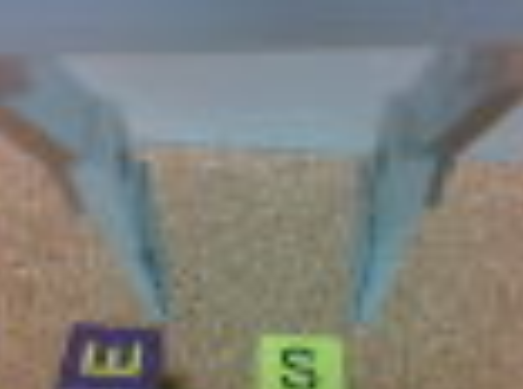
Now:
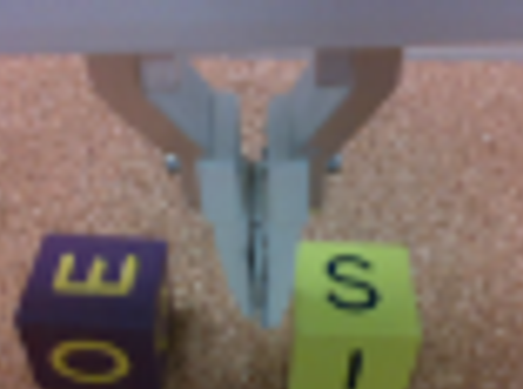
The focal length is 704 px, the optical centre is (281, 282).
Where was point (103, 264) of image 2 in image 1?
[117, 352]
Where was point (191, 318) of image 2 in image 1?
[178, 384]
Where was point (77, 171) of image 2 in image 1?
[87, 252]
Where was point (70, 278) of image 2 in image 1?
[93, 363]
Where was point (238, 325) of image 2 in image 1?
out of view
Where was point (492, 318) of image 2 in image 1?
[407, 388]
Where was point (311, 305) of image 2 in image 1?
[270, 387]
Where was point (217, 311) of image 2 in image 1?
[199, 378]
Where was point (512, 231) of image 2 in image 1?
[429, 314]
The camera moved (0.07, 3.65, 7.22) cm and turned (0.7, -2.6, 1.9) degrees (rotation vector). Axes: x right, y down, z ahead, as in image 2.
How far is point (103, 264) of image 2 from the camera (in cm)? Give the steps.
Same point in image 1: (117, 352)
Lens distortion: small
Corrected for the turn = (117, 352) rotated by (-0.7, 2.6, -1.9) degrees = (153, 365)
Disparity in y = 365 - 264 = 101 px
Pixels from centre = 365 - 282 = 83 px
Depth = (focal length * move down - pixels from centre * move ahead) / disparity = (704 * 3.65 - 83 * 7.22) / 101 = (2569.6 - 599.26) / 101 = 1970.34 / 101 = 19.5 cm
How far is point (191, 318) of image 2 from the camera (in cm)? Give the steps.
Same point in image 1: (178, 384)
Lens distortion: small
Corrected for the turn = (178, 384) rotated by (-0.7, 2.6, -1.9) degrees = (214, 395)
Disparity in y = 395 - 318 = 77 px
Pixels from centre = 395 - 282 = 113 px
Depth = (focal length * move down - pixels from centre * move ahead) / disparity = (704 * 3.65 - 113 * 7.22) / 77 = (2569.6 - 815.86) / 77 = 1753.74 / 77 = 22.8 cm
